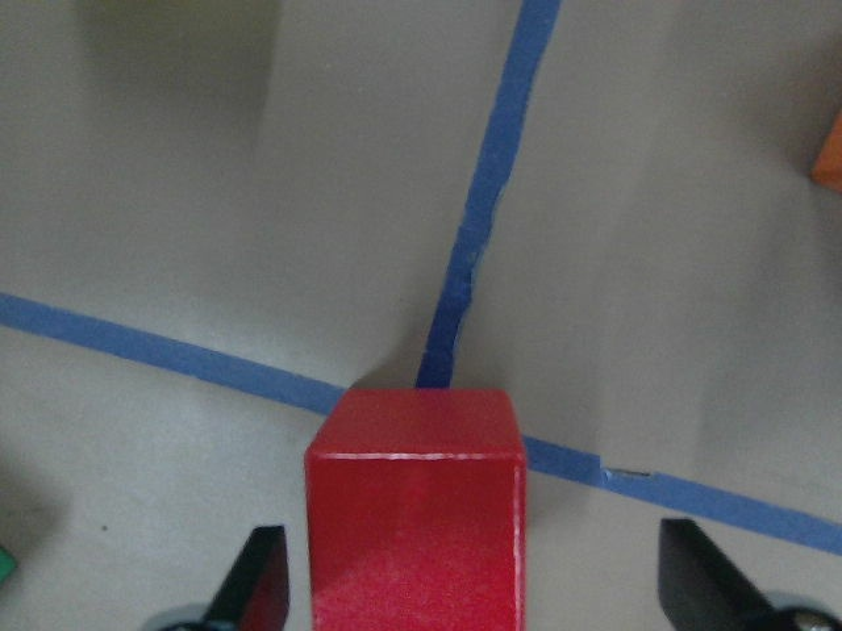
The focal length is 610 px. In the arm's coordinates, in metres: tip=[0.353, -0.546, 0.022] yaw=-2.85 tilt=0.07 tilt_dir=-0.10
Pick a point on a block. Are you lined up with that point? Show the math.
Block: at (487, 592)
Spot straight below the gripper: (468, 535)
Error right in the picture ~ 0.004 m
Error up in the picture ~ -0.003 m
Picture right, in the arm's axes = (cos(yaw), sin(yaw)) = (cos(-2.85), sin(-2.85)) = (-0.958, -0.287)
Picture up, in the arm's axes = (-sin(yaw), cos(yaw)) = (0.287, -0.958)
Move = error right * picture right + error up * picture up = 0.004 * (-0.958, -0.287) + (-0.003) * (0.287, -0.958) = (-0.005, 0.002) m
New position = tip + move = (0.353, -0.546) + (-0.005, 0.002) = (0.348, -0.544) m
Distance to move = sqrt((-0.005)**2 + 0.002**2) = 0.005 m
Lined up (within 0.02 m)? 0.005 < 0.02, so yes
